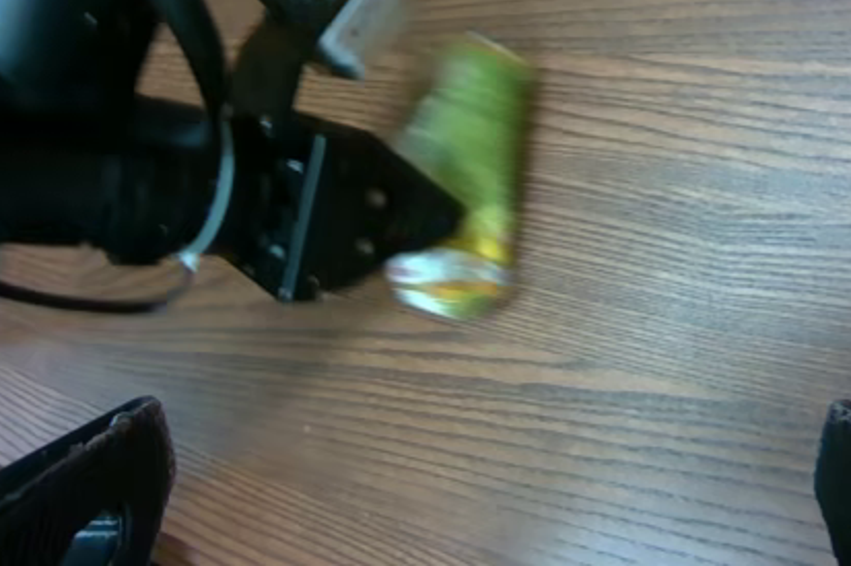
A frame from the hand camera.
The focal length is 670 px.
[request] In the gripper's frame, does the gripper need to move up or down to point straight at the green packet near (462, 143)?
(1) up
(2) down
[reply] (2) down
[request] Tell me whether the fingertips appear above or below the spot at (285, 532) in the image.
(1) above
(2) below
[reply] (1) above
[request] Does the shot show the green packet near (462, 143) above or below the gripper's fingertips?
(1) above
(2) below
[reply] (1) above
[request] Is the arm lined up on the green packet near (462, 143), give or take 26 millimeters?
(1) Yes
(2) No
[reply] (2) No
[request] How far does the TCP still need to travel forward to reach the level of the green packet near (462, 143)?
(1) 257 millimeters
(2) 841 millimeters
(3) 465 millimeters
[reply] (1) 257 millimeters
